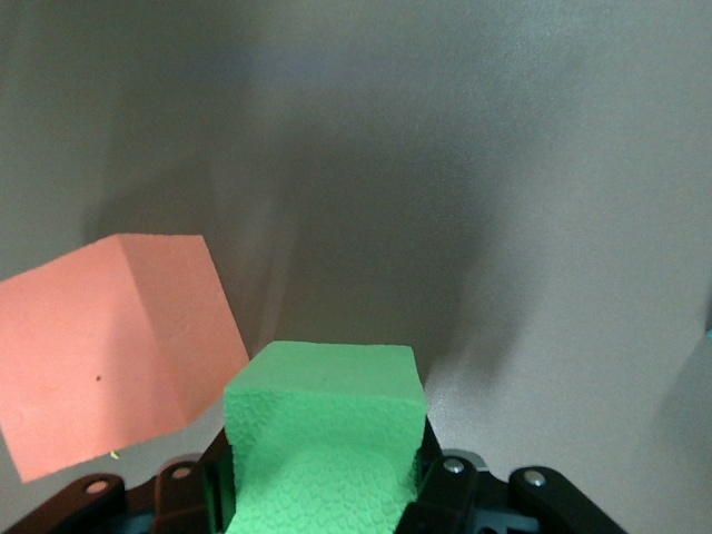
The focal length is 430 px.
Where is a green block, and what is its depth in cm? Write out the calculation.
Position in the image: (325, 419)
Opposite edges: (228, 437), (422, 437)
Apparent span = 422 − 228 = 194 px
Real span ≈ 5.8 cm
Distance = focal length × real span / apparent span = 430 × 5.8 / 194 = 12.9 cm
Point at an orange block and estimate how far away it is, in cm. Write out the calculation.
Position in the image: (122, 345)
Opposite edges: (76, 250), (141, 441)
Apparent span = √((141 − 76)² + (441 − 250)²) = 202 px
Real span ≈ 5.9 cm
Distance = focal length × real span / apparent span = 430 × 5.9 / 202 = 12.6 cm
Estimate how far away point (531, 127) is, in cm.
16.8
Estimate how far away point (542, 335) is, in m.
0.172
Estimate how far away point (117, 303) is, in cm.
12.4
